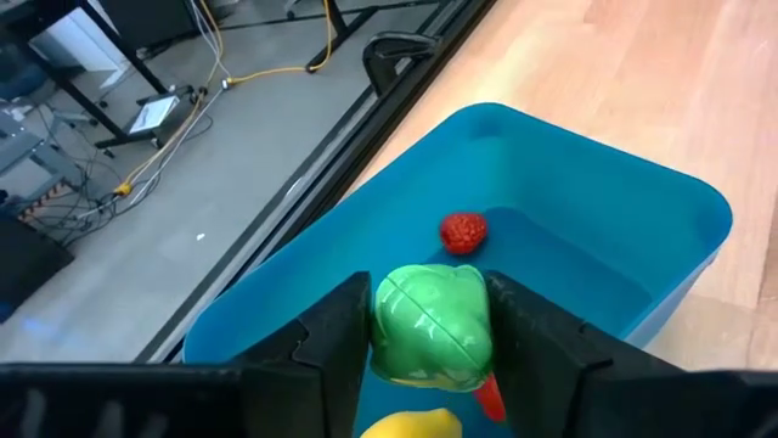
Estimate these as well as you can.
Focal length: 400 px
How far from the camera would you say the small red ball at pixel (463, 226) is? 21.0 cm.
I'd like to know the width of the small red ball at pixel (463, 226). 2.4 cm.
